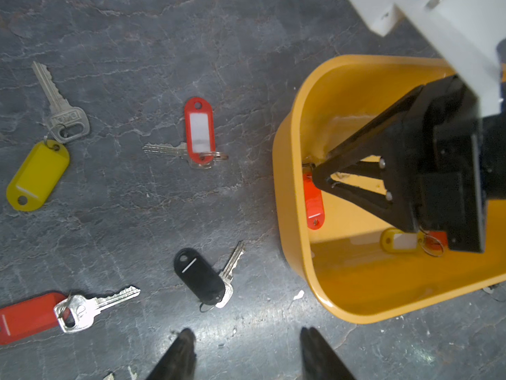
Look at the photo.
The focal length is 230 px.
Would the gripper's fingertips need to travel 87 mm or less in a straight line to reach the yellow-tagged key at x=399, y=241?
No
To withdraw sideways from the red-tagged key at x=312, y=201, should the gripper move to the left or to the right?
Left
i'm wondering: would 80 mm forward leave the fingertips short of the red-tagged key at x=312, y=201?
Yes
